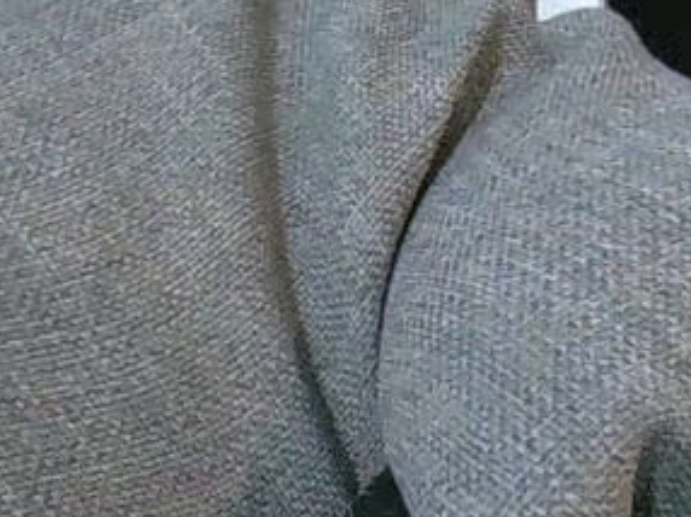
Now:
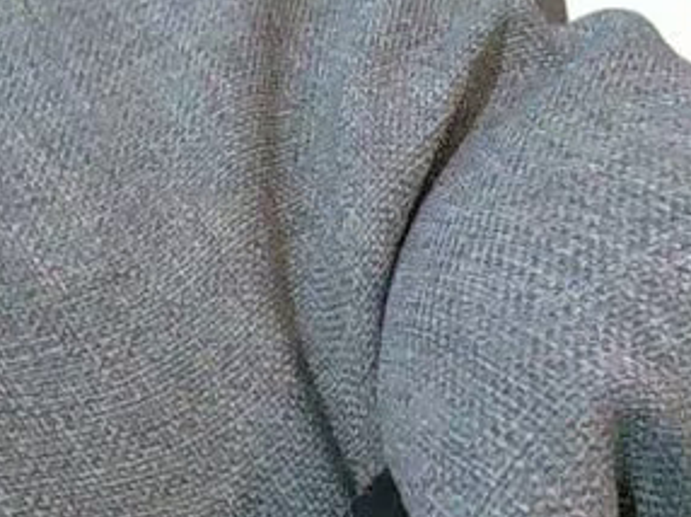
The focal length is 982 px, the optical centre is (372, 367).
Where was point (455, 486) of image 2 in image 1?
moved
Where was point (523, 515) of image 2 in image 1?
moved
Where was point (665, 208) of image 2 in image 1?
moved
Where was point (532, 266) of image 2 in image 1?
moved
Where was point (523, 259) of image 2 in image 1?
moved
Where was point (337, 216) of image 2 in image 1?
moved
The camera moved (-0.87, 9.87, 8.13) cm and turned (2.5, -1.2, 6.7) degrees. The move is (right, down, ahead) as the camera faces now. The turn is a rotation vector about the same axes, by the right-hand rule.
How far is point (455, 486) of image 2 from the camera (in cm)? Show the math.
In image 1: it moved, so can't triangulate
Depth by eye ≈ 7.9 cm
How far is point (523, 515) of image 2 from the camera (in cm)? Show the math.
In image 1: it moved, so can't triangulate
Depth by eye ≈ 7.5 cm
